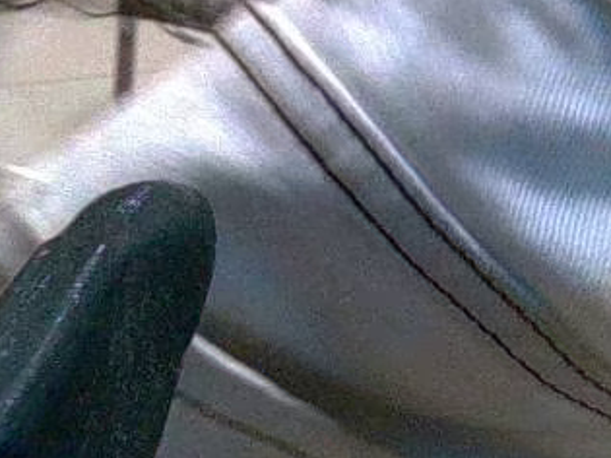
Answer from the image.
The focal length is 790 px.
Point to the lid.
no lid visible
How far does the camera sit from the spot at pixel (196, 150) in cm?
12.5
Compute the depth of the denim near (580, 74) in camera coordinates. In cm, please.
10.8
